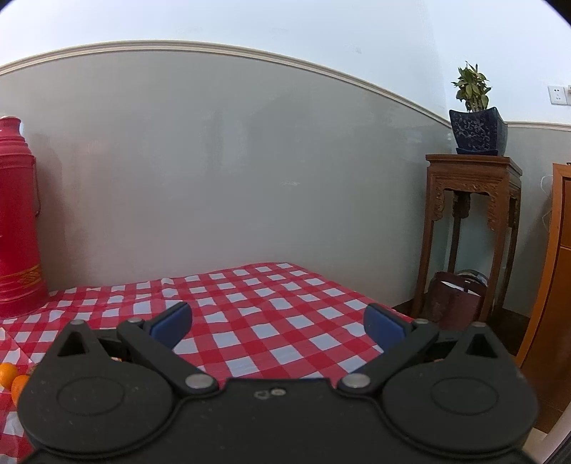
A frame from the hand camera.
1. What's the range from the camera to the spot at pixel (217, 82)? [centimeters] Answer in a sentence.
The range from the camera to the spot at pixel (217, 82) is 52.9 centimeters.
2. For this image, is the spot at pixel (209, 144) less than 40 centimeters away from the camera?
no
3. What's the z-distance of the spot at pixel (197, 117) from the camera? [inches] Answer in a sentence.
From the lens, the spot at pixel (197, 117) is about 20.7 inches away.
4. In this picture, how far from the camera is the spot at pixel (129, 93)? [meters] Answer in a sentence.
The range from the camera to the spot at pixel (129, 93) is 0.443 meters.
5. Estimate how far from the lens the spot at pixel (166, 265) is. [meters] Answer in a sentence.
The range from the camera to the spot at pixel (166, 265) is 0.548 meters.
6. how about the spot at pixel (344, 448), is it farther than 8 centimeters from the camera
no
